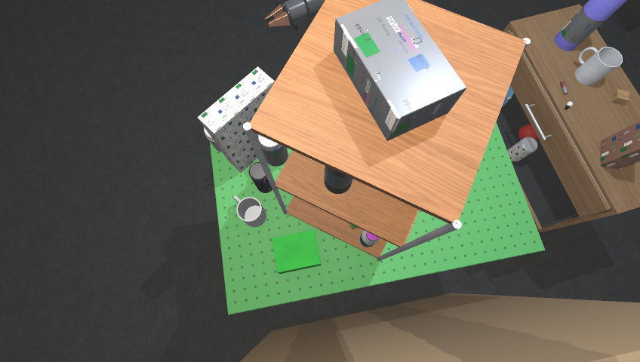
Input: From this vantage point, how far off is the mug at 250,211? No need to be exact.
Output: About 1003 mm.
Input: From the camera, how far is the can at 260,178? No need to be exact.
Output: About 898 mm.
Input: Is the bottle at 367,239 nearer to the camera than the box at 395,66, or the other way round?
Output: The box.
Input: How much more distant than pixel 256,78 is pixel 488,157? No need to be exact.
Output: About 249 mm.
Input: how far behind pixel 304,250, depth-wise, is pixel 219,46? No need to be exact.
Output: About 1288 mm.
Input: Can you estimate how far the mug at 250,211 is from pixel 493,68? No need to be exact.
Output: About 730 mm.
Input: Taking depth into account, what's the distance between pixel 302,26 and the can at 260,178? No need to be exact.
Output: About 1682 mm.
